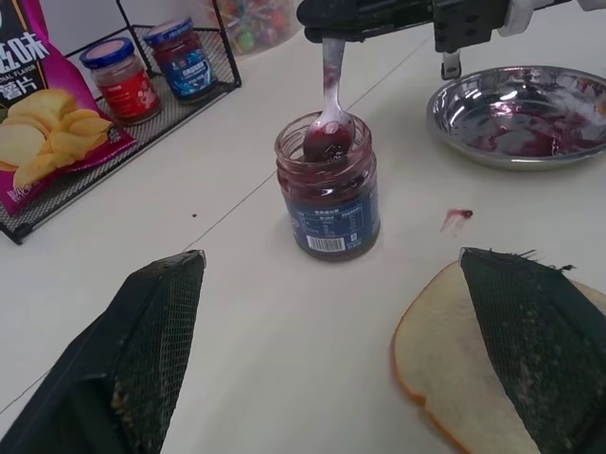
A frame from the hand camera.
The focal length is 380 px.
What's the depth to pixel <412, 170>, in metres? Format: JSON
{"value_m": 0.294}
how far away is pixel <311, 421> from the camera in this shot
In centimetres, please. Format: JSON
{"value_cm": 17.8}
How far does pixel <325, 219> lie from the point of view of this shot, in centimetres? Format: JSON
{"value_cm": 21.2}
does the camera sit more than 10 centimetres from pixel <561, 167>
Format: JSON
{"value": true}
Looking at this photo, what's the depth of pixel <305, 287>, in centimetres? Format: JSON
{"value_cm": 23.5}
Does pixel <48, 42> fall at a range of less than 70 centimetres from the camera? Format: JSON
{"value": true}
